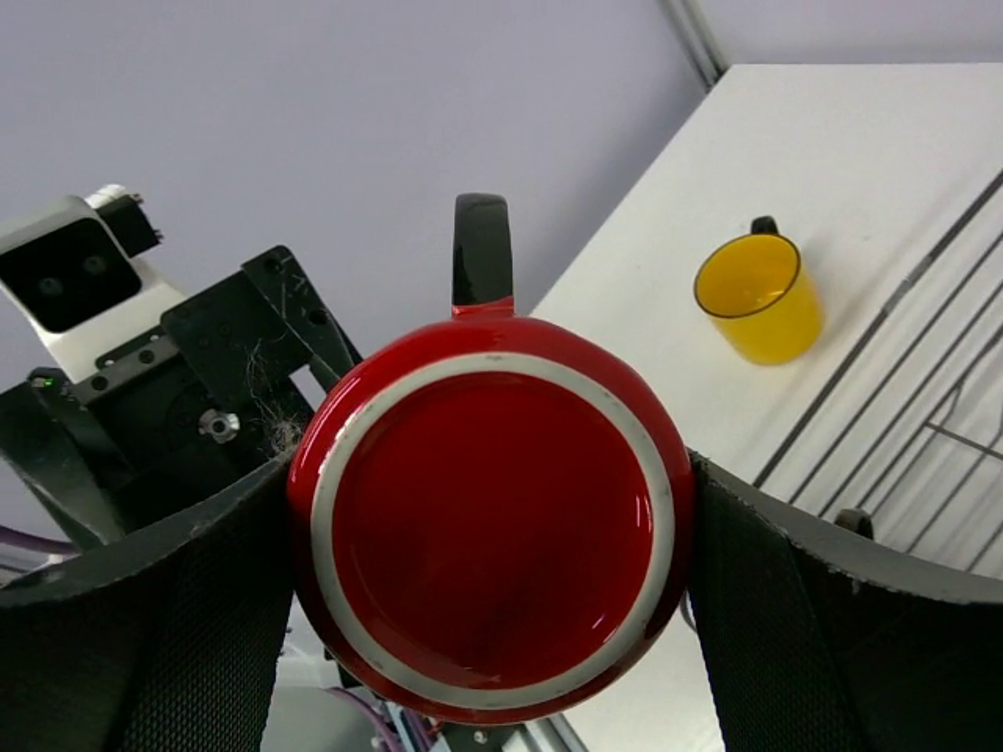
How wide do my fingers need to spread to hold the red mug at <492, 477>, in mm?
I'd say 76 mm.
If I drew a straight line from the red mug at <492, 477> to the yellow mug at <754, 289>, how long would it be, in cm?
Looks like 52.6 cm.
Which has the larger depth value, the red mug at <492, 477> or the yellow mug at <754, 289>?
The yellow mug, by depth.
